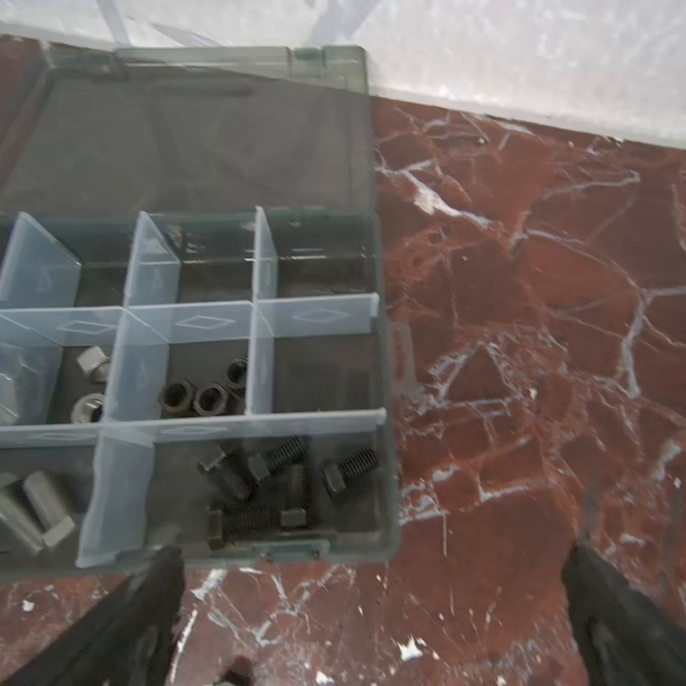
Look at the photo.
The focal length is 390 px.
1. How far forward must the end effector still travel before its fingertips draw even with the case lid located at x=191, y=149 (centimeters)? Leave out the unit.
30.8
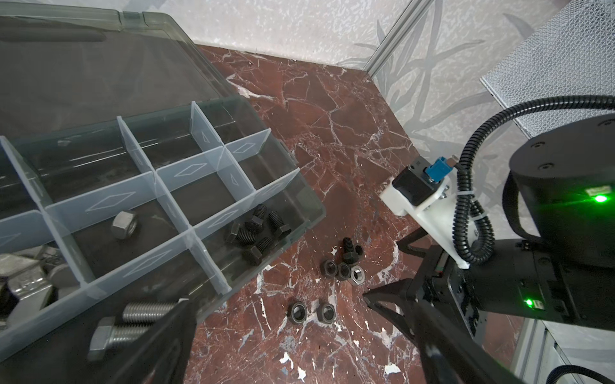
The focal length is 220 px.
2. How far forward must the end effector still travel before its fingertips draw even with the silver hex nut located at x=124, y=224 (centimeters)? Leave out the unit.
10.4
